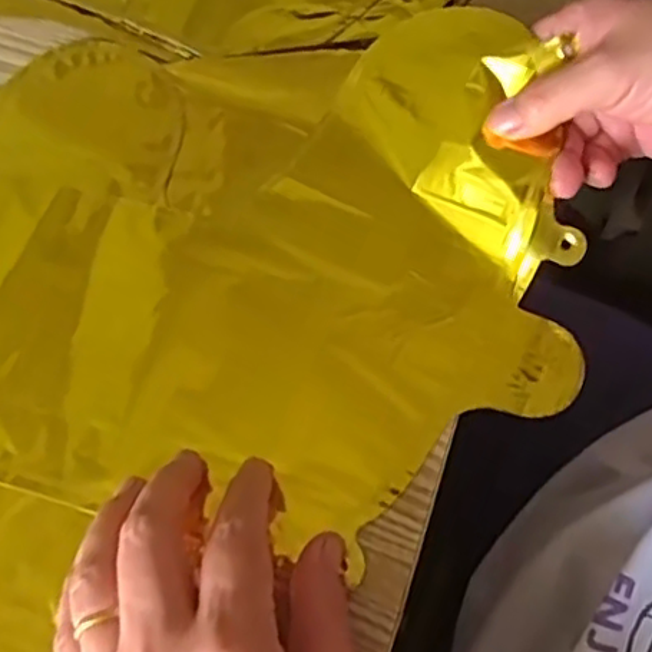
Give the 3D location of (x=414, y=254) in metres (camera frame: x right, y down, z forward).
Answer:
(0.040, -0.033, 0.351)

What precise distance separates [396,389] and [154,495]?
101mm

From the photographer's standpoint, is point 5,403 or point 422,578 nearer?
point 5,403

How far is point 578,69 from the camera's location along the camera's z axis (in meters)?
0.304

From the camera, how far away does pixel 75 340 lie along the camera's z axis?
0.347 metres

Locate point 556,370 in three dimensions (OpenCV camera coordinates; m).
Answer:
(0.094, 0.016, 0.328)

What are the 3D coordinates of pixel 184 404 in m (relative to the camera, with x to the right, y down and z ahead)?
(-0.056, 0.029, 0.336)

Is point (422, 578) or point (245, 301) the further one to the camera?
point (422, 578)

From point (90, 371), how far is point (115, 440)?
3.0 centimetres

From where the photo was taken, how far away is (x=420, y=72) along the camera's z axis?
0.356 m

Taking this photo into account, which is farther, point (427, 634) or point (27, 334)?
point (427, 634)

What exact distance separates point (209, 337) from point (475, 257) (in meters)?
0.117

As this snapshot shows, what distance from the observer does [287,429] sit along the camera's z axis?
0.330 meters

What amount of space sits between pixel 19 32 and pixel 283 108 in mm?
149

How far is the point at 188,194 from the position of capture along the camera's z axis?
37.0 centimetres

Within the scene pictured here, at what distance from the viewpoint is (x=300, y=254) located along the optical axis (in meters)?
0.356

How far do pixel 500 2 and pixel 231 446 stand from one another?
26.8 cm

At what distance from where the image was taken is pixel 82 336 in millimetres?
347

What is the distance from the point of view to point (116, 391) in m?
0.339

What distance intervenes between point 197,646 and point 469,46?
252 millimetres

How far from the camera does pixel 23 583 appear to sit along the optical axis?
31.9 centimetres
